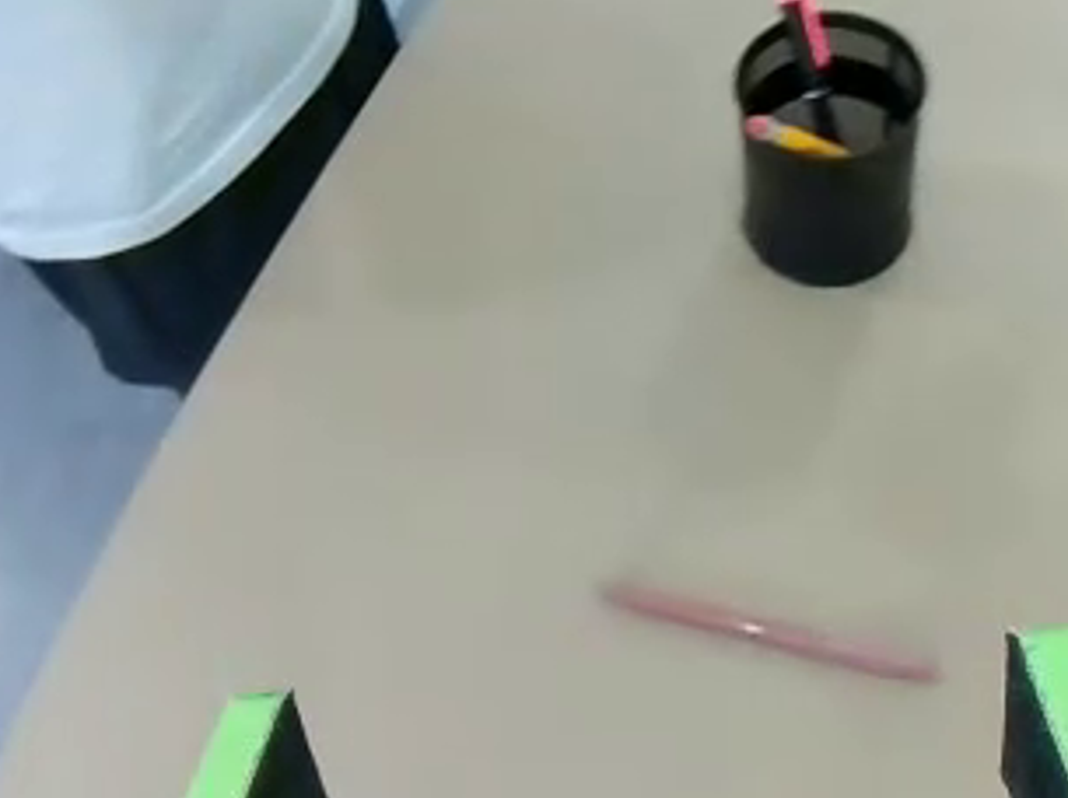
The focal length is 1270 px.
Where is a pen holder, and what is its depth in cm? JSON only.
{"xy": [824, 218], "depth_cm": 54.8}
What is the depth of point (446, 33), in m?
0.700
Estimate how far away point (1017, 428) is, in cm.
54.7
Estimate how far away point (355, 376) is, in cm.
59.6
